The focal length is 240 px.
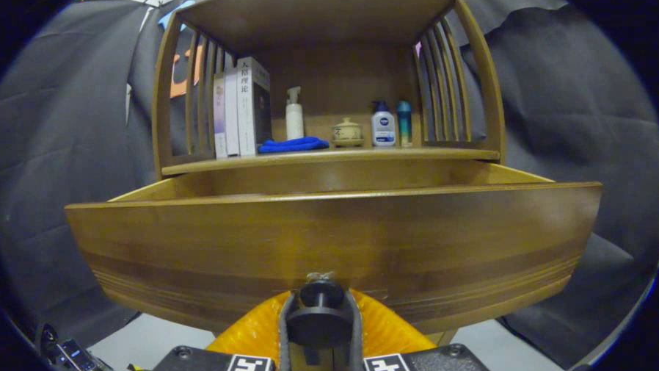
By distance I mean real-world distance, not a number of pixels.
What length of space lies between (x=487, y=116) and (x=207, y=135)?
1.830 ft

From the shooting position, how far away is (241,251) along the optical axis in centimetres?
13.4

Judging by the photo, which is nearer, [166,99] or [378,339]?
[378,339]

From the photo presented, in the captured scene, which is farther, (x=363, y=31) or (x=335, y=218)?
(x=363, y=31)

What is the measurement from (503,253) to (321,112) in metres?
0.591

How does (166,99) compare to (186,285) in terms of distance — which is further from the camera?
(166,99)

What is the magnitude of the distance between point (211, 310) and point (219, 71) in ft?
2.025

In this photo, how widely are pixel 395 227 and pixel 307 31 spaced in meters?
0.618

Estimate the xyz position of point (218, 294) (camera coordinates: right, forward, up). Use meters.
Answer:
(-0.081, 0.140, -0.090)

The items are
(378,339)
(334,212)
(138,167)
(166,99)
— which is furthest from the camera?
(138,167)

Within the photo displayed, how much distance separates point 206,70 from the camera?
1.486 feet

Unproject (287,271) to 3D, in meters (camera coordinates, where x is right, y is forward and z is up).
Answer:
(-0.026, 0.136, -0.061)

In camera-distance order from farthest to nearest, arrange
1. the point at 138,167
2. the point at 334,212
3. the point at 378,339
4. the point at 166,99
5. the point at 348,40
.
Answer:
the point at 138,167 > the point at 348,40 > the point at 166,99 > the point at 334,212 > the point at 378,339

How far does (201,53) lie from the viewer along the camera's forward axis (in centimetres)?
41.0

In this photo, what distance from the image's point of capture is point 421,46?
500 millimetres

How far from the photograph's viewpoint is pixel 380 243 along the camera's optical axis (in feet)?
0.433

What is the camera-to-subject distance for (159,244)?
0.134 meters

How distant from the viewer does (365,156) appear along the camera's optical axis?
30.3 cm

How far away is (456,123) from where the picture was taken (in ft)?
1.387

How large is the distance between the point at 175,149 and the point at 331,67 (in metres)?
0.786

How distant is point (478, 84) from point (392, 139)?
73.0 centimetres

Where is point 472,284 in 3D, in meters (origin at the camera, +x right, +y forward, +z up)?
(0.108, 0.137, -0.082)

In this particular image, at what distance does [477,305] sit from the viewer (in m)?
0.140
